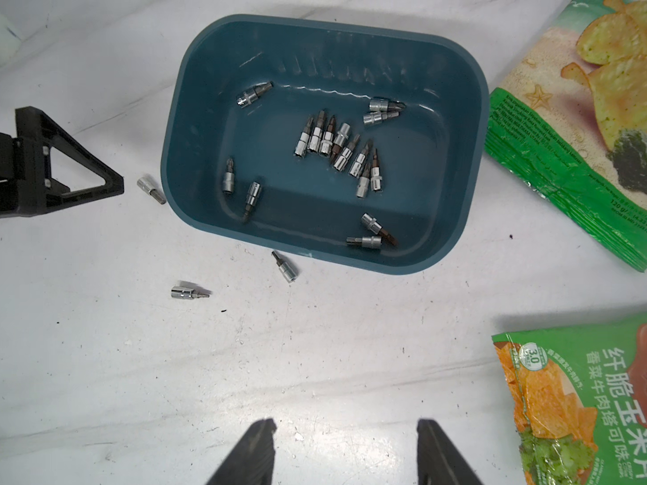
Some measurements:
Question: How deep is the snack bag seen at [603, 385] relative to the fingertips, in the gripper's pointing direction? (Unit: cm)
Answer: about 11.0 cm

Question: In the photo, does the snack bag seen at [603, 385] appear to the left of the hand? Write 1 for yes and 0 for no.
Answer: 0

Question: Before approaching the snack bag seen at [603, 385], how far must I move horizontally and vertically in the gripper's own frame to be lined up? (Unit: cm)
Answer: right 20.0 cm, down 9.5 cm

